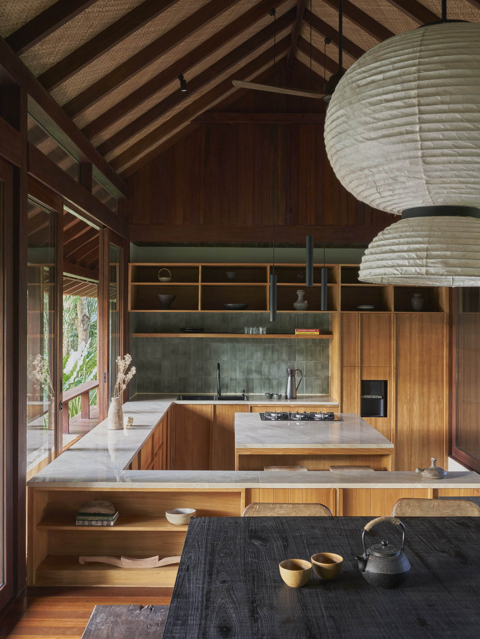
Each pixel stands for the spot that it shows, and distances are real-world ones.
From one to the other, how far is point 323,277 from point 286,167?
81.5 inches

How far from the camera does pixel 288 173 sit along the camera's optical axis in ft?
19.5

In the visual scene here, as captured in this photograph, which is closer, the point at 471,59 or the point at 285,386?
the point at 471,59

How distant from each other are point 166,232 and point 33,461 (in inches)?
130

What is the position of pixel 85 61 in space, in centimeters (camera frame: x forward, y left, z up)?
(321, 94, 157)

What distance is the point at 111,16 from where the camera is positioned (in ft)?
10.6

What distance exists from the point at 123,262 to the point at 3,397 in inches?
129

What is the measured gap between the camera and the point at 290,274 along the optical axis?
6375 millimetres

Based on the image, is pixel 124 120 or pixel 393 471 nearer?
pixel 393 471

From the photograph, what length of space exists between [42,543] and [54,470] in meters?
0.42

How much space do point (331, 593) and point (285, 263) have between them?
4899 mm

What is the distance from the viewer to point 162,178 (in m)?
5.92

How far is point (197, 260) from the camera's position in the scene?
21.0ft

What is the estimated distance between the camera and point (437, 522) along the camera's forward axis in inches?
86.6

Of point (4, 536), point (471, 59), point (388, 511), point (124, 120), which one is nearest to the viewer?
point (471, 59)

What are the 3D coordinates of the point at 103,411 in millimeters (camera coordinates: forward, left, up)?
(5164, 1333, -901)

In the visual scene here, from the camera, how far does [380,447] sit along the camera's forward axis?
3891 mm

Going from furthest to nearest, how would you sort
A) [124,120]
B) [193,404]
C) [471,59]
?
[193,404], [124,120], [471,59]

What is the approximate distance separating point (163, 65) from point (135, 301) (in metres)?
2.85

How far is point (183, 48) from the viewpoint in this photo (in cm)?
417

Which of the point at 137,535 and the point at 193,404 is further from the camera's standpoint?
the point at 193,404

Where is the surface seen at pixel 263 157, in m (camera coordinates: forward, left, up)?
(5.96, -0.26, 1.83)

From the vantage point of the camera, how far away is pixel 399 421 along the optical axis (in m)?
5.85
